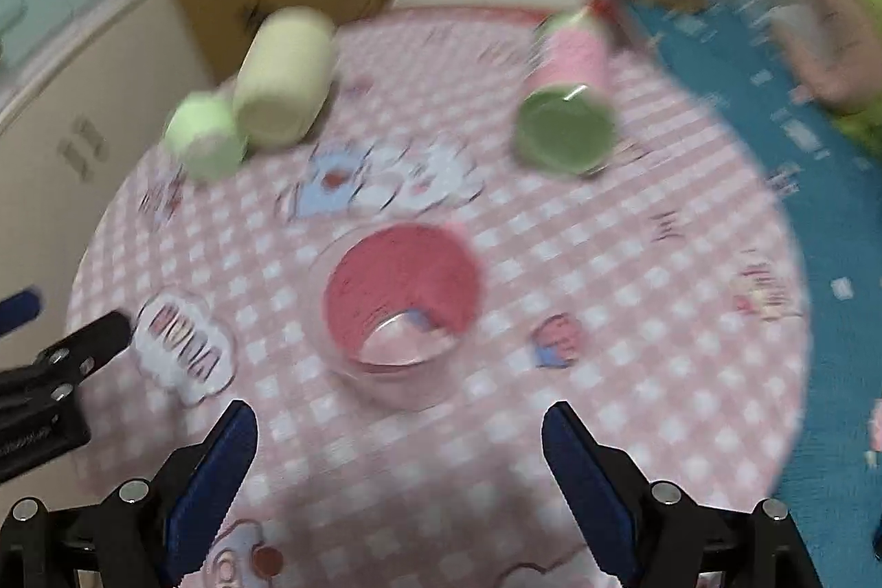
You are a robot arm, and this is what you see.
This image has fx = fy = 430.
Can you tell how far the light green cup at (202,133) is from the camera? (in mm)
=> 275 millimetres
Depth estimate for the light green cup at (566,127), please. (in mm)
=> 226 millimetres
